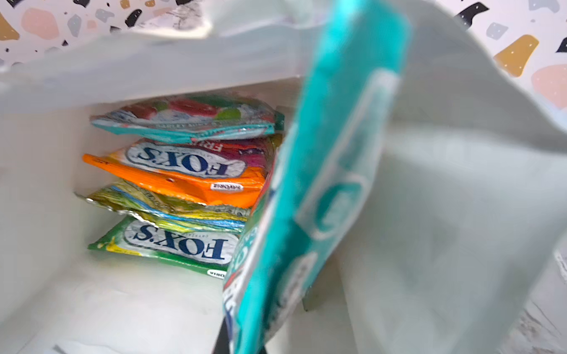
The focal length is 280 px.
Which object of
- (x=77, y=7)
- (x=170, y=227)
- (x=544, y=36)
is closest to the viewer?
(x=170, y=227)

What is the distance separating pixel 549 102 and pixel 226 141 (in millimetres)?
476

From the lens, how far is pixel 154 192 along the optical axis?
0.209 m

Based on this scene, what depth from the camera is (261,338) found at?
65mm

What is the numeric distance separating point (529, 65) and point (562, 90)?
0.050 m

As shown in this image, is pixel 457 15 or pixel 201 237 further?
pixel 457 15

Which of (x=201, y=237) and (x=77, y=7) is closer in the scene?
(x=201, y=237)

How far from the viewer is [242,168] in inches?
9.02

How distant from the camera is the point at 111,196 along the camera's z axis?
8.05 inches

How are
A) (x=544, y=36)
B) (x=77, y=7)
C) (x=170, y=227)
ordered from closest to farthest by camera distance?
1. (x=170, y=227)
2. (x=544, y=36)
3. (x=77, y=7)

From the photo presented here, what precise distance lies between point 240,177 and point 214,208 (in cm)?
3.1

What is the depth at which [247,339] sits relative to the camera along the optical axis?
0.205 ft

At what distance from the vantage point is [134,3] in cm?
58.5

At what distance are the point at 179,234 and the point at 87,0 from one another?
572 mm

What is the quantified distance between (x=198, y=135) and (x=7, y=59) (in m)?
0.532

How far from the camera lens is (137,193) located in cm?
20.6

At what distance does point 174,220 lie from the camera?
0.210 meters

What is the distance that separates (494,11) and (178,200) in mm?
493

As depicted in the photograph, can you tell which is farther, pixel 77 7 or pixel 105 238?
pixel 77 7

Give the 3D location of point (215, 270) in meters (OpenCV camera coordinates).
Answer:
(-0.054, 0.068, 0.215)

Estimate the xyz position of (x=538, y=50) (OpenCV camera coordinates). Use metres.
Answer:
(0.337, -0.162, 0.436)

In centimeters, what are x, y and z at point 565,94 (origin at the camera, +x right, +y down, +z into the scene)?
(37.4, -10.6, 44.5)

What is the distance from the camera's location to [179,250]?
0.718ft
